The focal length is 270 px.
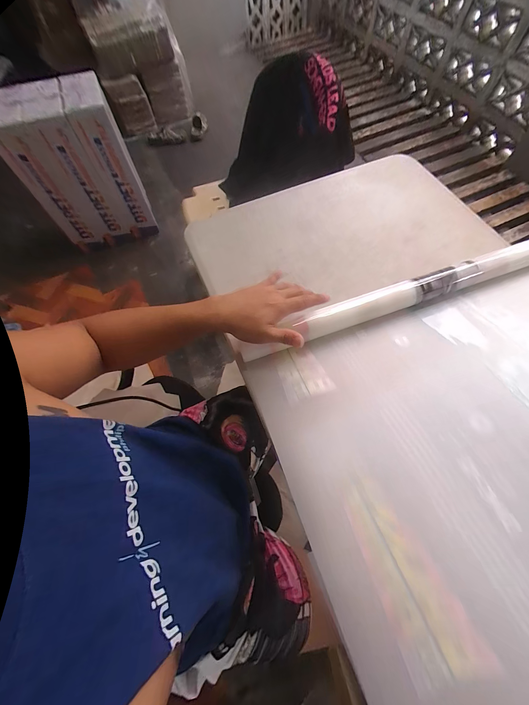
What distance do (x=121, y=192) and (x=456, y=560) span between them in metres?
1.85

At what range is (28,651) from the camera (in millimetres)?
143

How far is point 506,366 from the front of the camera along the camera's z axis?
38.5 centimetres

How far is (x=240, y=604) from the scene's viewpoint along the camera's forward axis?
0.45 meters

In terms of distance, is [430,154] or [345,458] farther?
[430,154]

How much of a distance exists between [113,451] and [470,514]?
383mm

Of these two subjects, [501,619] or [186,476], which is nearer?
[501,619]

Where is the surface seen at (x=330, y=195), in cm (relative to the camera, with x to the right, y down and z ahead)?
(15.6, -37.3, 64.1)

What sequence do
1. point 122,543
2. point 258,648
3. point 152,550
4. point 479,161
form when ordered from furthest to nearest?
1. point 479,161
2. point 258,648
3. point 152,550
4. point 122,543

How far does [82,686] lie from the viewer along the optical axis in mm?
153

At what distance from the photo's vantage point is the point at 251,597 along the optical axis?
45.1 cm

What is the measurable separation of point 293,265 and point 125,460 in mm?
444

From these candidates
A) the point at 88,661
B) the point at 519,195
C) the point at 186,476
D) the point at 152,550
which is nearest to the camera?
the point at 88,661

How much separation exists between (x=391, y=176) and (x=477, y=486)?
0.68 meters

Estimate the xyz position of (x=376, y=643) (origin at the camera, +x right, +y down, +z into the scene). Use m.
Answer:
(0.106, 0.277, 0.257)

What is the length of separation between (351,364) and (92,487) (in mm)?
360

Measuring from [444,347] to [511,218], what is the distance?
2.08 m

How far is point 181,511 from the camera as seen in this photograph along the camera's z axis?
32.3 cm

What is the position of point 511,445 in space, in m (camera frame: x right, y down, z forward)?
(0.294, 0.111, 0.322)

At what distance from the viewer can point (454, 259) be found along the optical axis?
0.54 metres

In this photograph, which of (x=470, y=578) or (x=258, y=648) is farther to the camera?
(x=258, y=648)

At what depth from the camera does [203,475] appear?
15.92 inches

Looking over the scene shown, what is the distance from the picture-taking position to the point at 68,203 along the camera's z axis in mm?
1391
